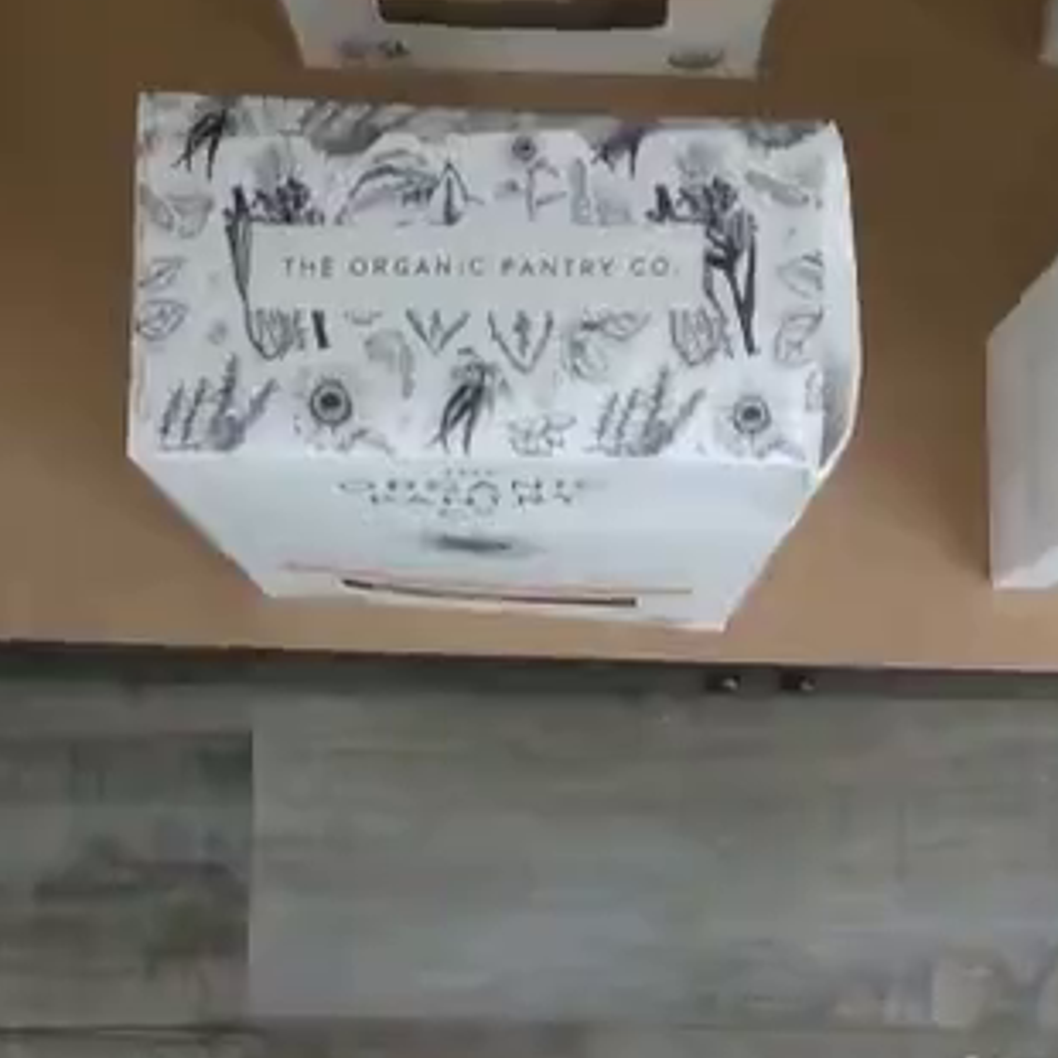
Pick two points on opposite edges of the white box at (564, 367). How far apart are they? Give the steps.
True size ≈ 12.3 cm
Edges: (131, 345), (857, 382)
Apparent size = √((857 - 131)² + (382 - 345)²) = 727 px
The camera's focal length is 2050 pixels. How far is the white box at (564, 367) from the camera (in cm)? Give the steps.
Depth = focal length × true size / apparent size = 2050 × 12.3 / 727 = 34.7 cm
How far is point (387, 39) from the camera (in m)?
0.520
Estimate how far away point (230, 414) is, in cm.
35.1
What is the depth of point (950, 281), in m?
0.531
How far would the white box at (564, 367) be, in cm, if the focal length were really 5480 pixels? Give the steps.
Depth = focal length × true size / apparent size = 5480 × 12.3 / 727 = 92.7 cm
